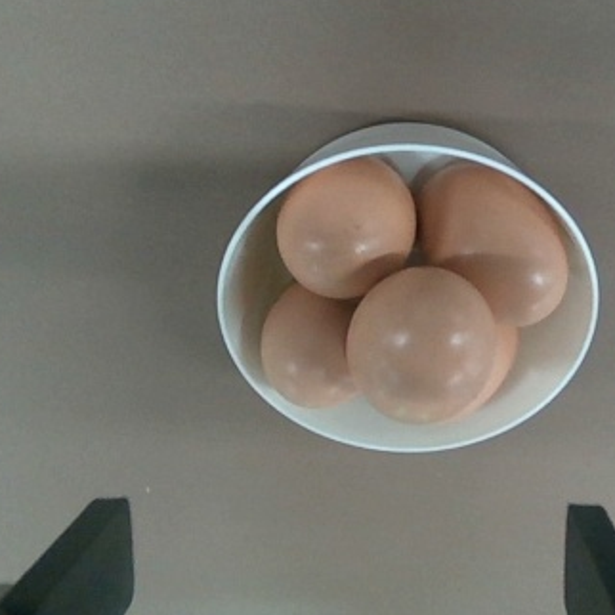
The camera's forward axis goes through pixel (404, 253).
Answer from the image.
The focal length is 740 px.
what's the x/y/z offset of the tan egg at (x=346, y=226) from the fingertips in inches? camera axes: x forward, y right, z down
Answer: (1.9, -0.2, -2.7)
